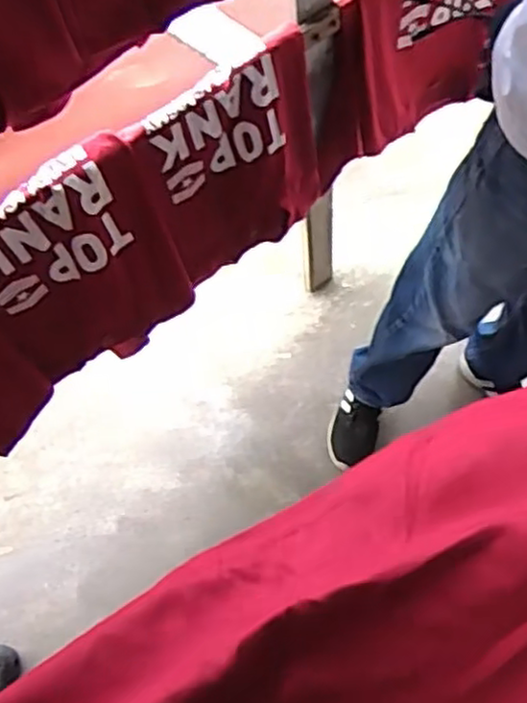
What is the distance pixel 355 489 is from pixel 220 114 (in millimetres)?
785

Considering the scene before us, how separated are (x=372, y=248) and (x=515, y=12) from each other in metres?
1.339

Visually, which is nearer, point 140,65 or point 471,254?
point 471,254

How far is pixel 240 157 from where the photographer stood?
115.9 cm

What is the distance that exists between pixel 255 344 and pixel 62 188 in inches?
28.71

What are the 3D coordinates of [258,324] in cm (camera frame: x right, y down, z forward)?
(-1.0, -6.2, 164.9)

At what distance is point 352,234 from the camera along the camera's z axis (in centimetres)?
213.3

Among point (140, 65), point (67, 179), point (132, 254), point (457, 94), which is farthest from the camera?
point (140, 65)

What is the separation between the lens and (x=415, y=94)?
138.6 cm

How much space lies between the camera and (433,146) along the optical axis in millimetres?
1874

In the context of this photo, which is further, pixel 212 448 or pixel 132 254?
pixel 212 448

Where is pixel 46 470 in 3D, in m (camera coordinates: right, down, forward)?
(-0.470, 0.260, 1.501)

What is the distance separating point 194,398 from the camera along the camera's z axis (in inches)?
61.10

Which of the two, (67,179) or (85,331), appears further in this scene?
(85,331)

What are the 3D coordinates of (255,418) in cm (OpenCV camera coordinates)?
(-1.6, 15.1, 153.5)

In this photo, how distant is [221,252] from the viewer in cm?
126.8

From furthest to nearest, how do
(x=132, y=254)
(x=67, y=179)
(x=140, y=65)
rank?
(x=140, y=65) → (x=132, y=254) → (x=67, y=179)

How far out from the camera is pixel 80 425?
1.543m

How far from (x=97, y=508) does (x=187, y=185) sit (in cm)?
70.9

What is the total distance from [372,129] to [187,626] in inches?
43.25

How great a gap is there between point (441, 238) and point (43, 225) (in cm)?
56.0

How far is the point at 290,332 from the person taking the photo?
1.643m

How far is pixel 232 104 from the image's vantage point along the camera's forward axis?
108.4cm
